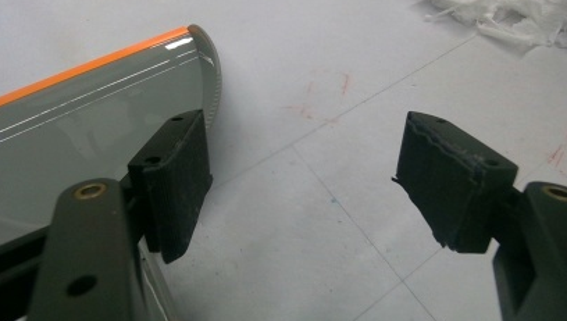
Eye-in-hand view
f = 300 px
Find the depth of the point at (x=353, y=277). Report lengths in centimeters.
about 14.1 cm
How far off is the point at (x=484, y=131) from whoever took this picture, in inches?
about 7.0 in
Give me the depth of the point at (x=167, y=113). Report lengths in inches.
about 7.6 in
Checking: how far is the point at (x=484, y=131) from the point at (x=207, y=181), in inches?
about 6.4 in
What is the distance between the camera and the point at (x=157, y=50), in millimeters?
about 217 mm
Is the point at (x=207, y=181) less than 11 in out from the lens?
yes
